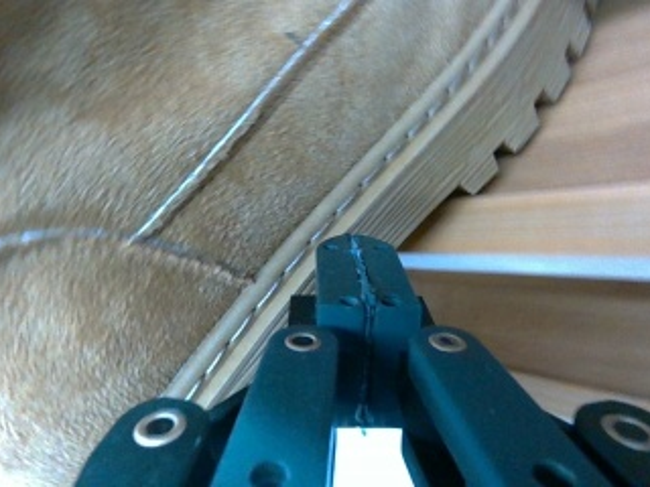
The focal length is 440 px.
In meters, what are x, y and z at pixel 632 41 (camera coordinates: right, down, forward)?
(0.089, -0.059, 0.130)

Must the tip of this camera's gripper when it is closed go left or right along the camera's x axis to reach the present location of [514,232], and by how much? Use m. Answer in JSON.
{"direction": "right", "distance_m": 0.044}

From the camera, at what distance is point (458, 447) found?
0.055 meters

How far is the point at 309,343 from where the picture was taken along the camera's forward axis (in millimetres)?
73

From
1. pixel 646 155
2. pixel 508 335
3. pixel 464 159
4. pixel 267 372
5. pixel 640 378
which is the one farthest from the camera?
pixel 508 335

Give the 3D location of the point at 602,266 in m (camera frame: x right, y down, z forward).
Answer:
(0.061, 0.005, 0.098)

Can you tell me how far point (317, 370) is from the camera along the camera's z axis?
0.065 m

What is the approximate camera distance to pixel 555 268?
0.106m

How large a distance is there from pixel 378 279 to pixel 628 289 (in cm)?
24.7

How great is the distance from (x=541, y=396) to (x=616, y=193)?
0.199 m

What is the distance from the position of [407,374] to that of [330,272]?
0.081ft

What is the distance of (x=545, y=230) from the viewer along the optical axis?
0.110 m

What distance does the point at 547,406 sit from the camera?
25.8cm

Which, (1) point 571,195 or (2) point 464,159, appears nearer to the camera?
(1) point 571,195

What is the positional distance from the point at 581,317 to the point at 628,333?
1.03 inches

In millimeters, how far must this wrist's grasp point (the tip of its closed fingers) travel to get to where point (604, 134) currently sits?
78

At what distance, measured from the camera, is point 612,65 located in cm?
13.1

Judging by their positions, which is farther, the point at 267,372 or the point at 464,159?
the point at 464,159

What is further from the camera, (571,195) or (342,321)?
(571,195)

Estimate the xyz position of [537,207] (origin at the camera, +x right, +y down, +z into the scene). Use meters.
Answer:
(0.054, -0.009, 0.114)

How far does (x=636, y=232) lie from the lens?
9.5cm

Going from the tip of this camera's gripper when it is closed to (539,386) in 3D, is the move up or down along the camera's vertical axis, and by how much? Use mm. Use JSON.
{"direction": "down", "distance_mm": 79}

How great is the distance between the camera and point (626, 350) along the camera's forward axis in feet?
0.820

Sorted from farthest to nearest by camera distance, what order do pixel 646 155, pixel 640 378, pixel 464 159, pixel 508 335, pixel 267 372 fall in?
pixel 508 335 > pixel 640 378 > pixel 464 159 > pixel 646 155 > pixel 267 372

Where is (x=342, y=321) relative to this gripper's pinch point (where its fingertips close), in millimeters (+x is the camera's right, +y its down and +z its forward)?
(-2, 8, -33)

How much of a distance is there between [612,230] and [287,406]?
83 mm
